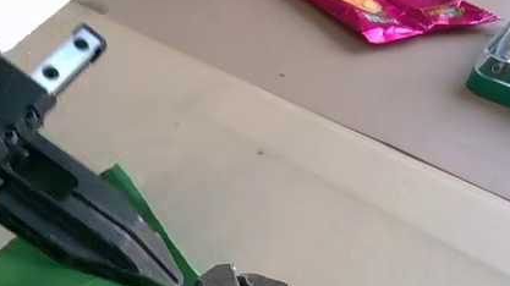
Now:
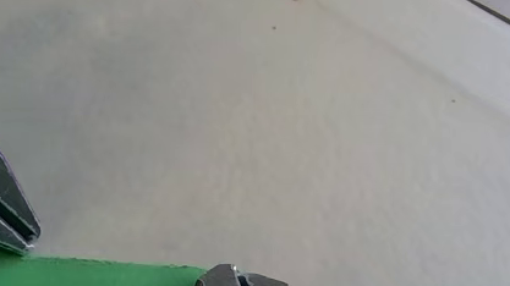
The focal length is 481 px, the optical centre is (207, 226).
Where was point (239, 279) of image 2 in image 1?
on the gripper
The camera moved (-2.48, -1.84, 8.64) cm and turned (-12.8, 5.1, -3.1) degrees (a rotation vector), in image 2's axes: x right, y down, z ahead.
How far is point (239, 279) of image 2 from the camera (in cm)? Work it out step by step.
Match in image 1: it moves with the camera, so can't triangulate
Estimated depth: about 8.9 cm
